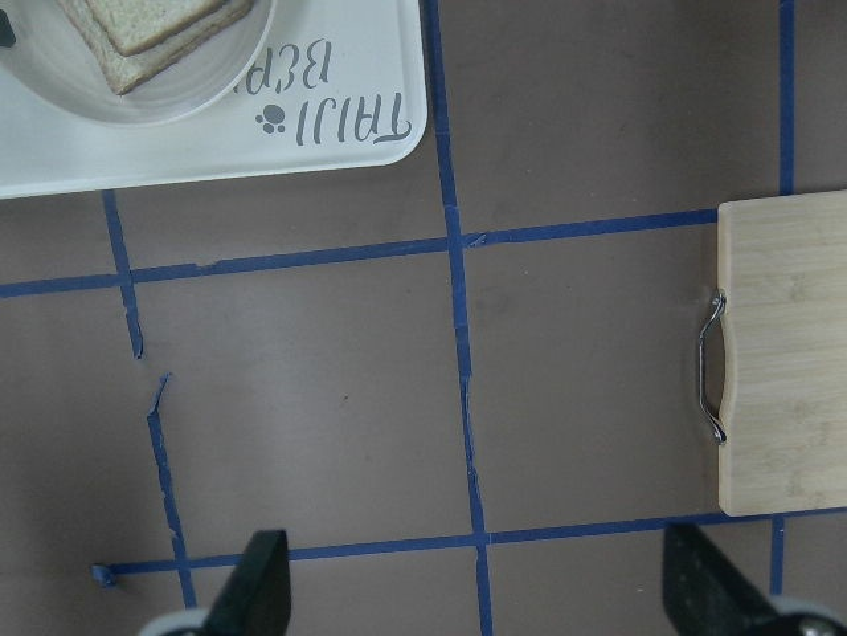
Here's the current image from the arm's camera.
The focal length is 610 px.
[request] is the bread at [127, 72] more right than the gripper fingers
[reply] No
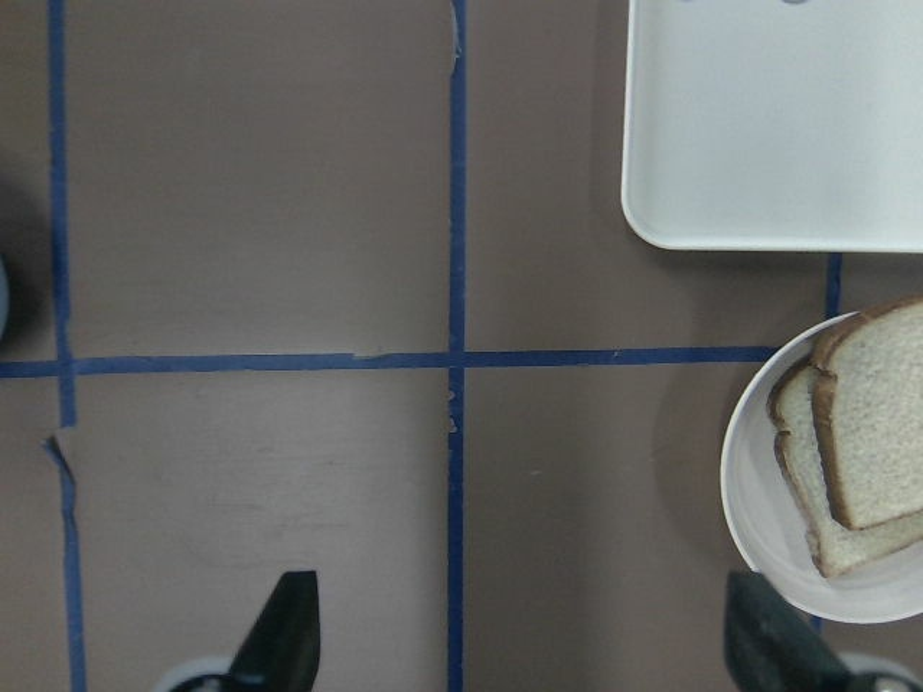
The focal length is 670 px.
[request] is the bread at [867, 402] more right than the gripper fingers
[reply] Yes
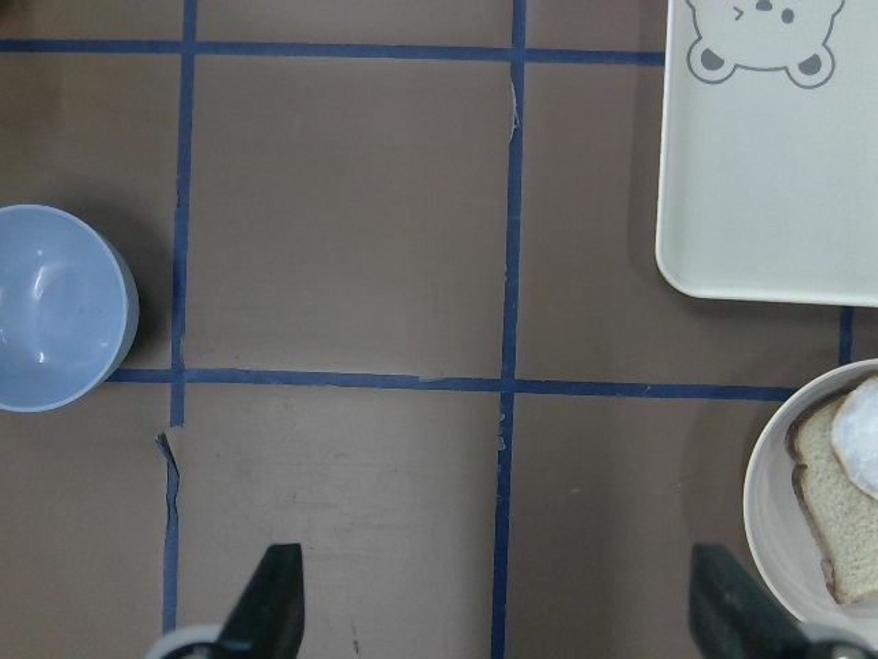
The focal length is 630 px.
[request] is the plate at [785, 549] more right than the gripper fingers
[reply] Yes
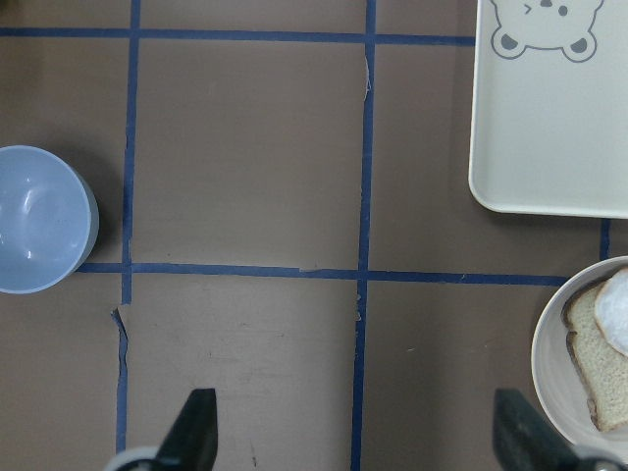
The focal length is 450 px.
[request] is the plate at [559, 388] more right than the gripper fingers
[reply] Yes
